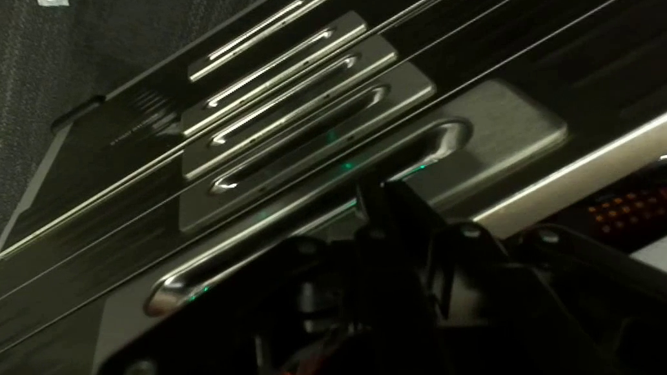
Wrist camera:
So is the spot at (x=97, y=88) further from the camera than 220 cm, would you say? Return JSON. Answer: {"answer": false}
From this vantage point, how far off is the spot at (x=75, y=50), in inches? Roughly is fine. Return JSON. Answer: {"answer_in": 39}
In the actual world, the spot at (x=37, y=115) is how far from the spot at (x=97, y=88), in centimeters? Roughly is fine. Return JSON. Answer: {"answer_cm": 15}
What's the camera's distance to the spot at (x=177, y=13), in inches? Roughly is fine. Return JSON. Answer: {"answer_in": 39}
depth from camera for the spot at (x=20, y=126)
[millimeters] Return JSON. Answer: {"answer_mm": 1037}
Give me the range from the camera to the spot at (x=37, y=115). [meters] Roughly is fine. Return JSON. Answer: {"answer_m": 1.03}
